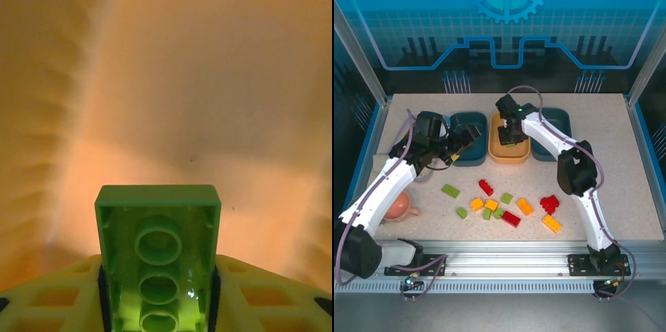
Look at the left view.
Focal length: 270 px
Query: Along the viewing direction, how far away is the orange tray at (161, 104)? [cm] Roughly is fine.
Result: 14
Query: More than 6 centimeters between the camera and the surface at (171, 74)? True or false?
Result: True
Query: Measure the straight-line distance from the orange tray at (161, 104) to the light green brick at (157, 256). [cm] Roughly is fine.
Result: 9
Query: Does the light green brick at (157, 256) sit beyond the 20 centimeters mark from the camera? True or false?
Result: False
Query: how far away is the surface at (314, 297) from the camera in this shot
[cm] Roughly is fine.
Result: 6
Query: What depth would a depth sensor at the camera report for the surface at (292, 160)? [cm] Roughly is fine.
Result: 14
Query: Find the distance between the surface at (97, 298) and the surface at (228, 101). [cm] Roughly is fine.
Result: 11
